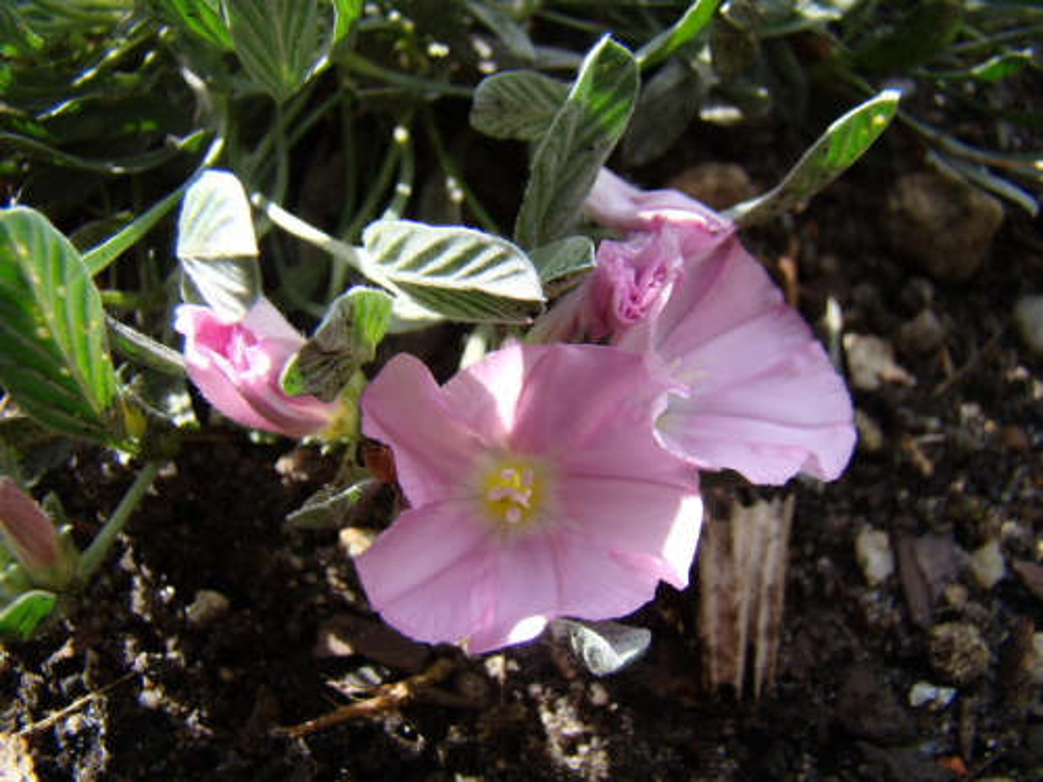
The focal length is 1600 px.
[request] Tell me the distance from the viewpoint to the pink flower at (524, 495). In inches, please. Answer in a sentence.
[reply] The distance from the camera to the pink flower at (524, 495) is 7.2 in.
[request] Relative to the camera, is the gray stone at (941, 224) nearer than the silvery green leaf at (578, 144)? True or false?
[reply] False.
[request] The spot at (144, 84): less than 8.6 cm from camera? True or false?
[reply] False.
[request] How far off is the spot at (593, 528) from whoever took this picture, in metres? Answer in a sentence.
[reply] Along the camera's viewing axis, the spot at (593, 528) is 0.181 m out.
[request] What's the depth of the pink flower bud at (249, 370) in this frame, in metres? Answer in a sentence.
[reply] Relative to the camera, the pink flower bud at (249, 370) sits at a depth of 0.167 m.
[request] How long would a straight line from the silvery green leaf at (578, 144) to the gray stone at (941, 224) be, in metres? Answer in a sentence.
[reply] Going straight from the silvery green leaf at (578, 144) to the gray stone at (941, 224) covers 0.084 m.
